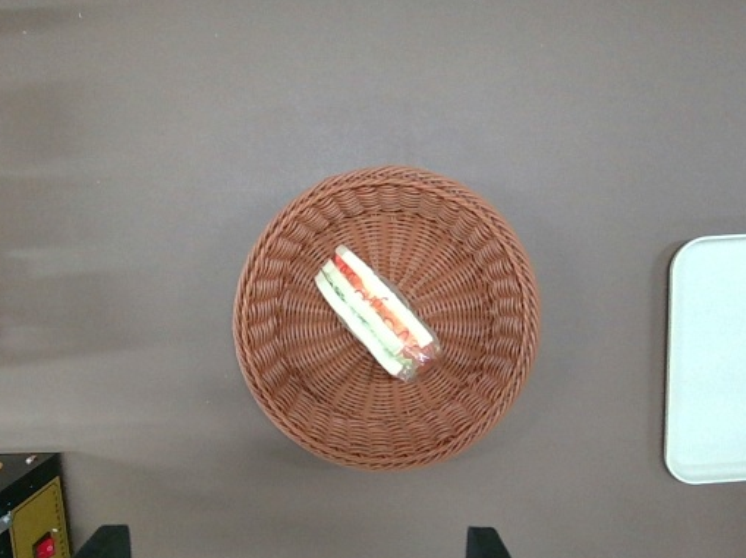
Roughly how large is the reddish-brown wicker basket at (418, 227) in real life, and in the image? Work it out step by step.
Physical span ~ 29.1 cm
Edges: (279, 426), (494, 211)
Span in the image = sqrt((494 - 279)**2 + (426 - 211)**2) = 304 px
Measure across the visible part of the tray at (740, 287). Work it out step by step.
Physical span ~ 26.2 cm
Edges: (737, 236), (737, 479)
Span in the image = 479 - 236 = 243 px
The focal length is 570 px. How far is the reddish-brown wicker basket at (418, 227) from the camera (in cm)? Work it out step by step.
Depth = focal length * physical span / span in the image = 570 * 29.1 / 304 = 54.6 cm
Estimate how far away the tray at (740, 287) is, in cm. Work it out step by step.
Depth = focal length * physical span / span in the image = 570 * 26.2 / 243 = 61.5 cm
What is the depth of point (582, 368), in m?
0.604
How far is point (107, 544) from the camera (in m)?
0.134
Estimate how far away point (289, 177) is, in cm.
57.7
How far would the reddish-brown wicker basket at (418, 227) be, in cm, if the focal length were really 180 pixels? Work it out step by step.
Depth = focal length * physical span / span in the image = 180 * 29.1 / 304 = 17.2 cm
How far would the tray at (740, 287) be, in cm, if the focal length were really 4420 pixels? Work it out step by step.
Depth = focal length * physical span / span in the image = 4420 * 26.2 / 243 = 476.6 cm
